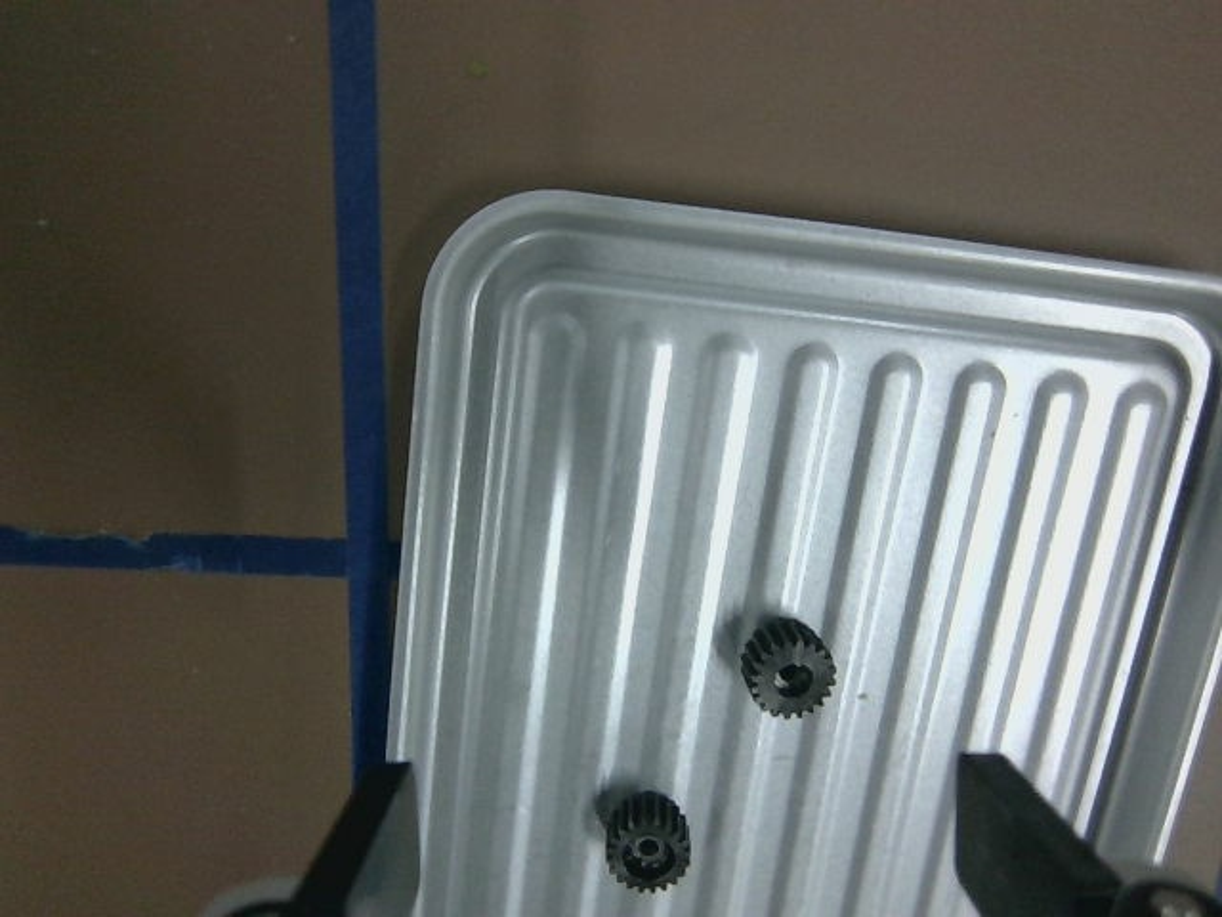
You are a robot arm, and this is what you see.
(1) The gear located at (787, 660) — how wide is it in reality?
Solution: 0.021 meters or so.
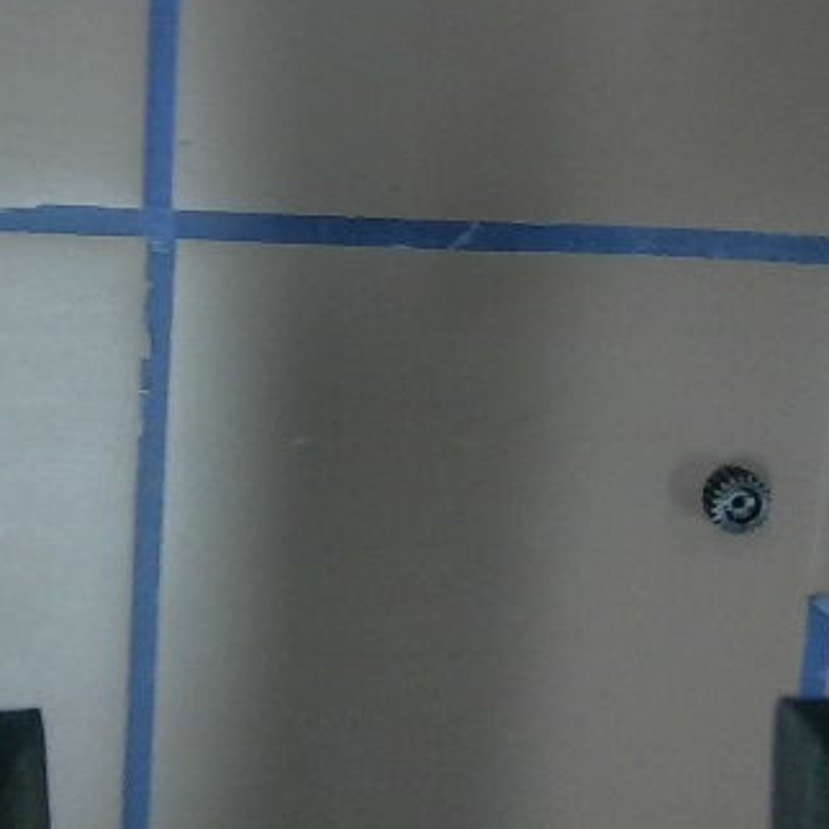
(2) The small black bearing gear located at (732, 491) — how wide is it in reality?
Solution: 0.023 meters or so.
